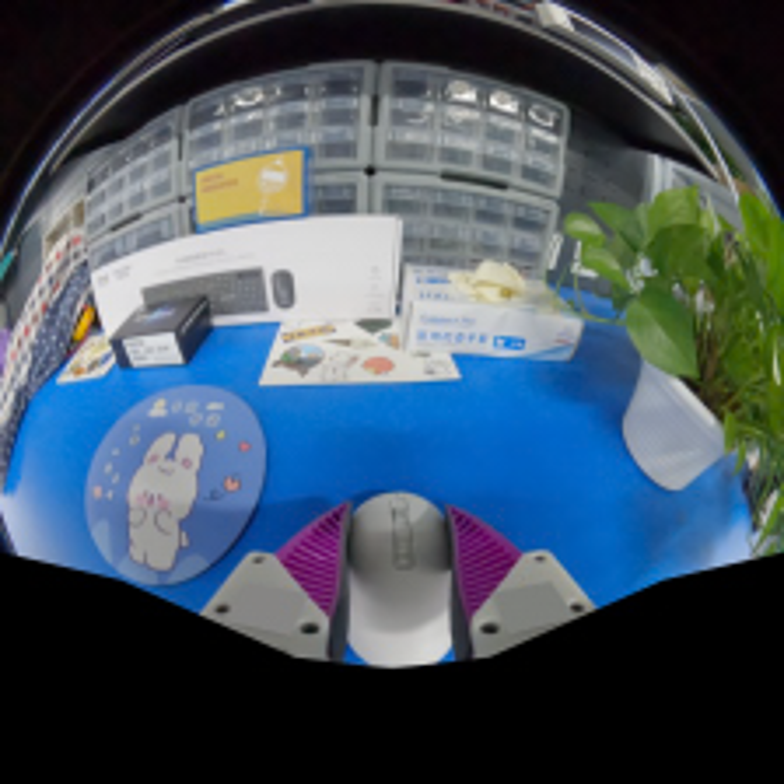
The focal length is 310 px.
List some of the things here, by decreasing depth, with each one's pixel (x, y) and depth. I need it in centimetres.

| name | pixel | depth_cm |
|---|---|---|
| clear plastic drawer cabinet | [460, 225] | 38.2 |
| white sticker sheet | [369, 351] | 34.4 |
| white keyboard box | [316, 267] | 34.3 |
| clear plastic drawer cabinet | [334, 194] | 33.6 |
| small black box | [169, 330] | 28.2 |
| yellow box | [274, 183] | 26.9 |
| round blue mouse pad | [180, 474] | 20.1 |

